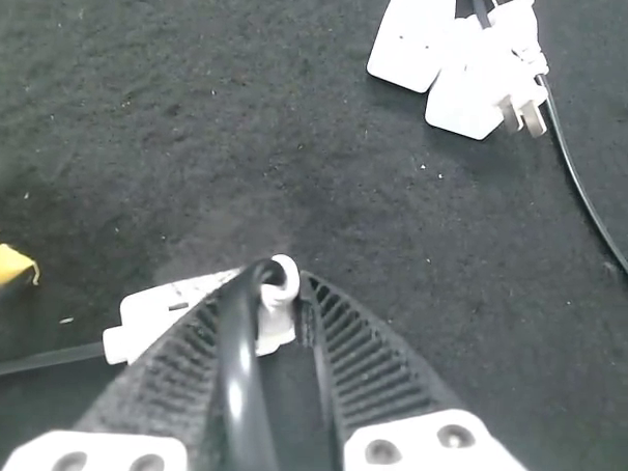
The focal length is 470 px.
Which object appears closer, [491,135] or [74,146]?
[74,146]

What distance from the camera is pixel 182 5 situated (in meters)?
0.208

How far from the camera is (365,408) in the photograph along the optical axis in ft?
0.283

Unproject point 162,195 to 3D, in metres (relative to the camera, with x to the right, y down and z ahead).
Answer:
(-0.059, -0.016, 0.183)

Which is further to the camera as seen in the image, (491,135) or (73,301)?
(491,135)

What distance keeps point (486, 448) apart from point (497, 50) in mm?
170

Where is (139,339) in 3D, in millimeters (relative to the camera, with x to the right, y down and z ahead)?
(-56, 33, 151)

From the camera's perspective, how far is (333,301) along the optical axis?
0.122 metres

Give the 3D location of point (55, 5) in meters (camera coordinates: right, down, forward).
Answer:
(-0.110, -0.098, 0.197)

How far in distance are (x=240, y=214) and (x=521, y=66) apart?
129 mm

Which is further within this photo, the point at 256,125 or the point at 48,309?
the point at 256,125

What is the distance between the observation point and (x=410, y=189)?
0.202m

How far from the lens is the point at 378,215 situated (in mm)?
196

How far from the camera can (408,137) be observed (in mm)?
209

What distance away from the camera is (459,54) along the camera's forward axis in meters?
0.201

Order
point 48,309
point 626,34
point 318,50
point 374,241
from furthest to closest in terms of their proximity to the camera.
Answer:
1. point 626,34
2. point 318,50
3. point 374,241
4. point 48,309

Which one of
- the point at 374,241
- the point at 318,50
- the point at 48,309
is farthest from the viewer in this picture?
the point at 318,50

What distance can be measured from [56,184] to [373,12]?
0.161 metres

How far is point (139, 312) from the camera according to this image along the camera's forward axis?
0.500 feet

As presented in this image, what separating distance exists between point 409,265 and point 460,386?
4.9cm

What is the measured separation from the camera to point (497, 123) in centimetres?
20.1

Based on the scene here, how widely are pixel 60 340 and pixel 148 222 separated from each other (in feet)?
0.166

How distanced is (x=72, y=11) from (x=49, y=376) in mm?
148
